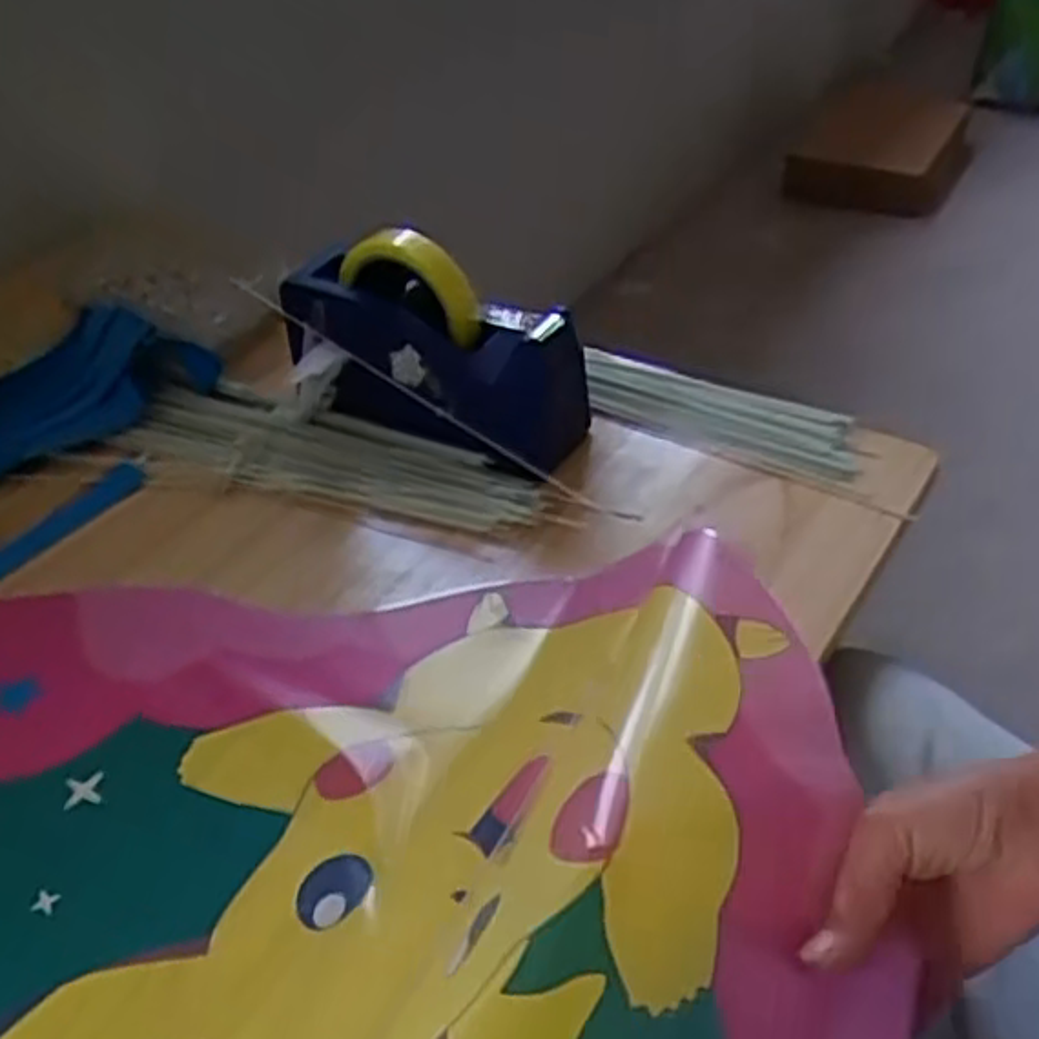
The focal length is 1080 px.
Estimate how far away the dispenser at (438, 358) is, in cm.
70.6
